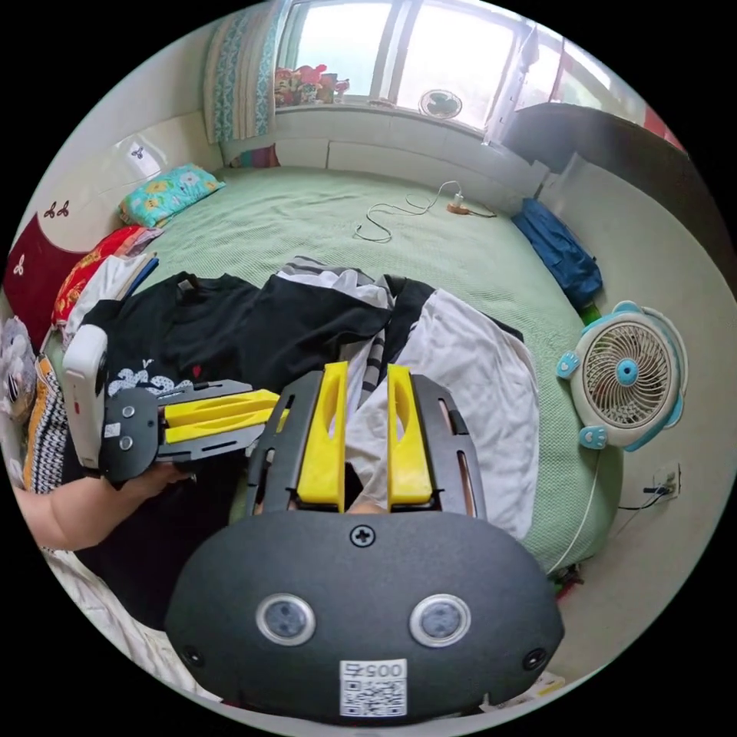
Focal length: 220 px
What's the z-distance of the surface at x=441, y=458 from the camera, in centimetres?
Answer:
6.9
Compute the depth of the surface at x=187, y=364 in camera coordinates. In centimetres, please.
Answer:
28.6
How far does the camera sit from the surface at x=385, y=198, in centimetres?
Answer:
72.7
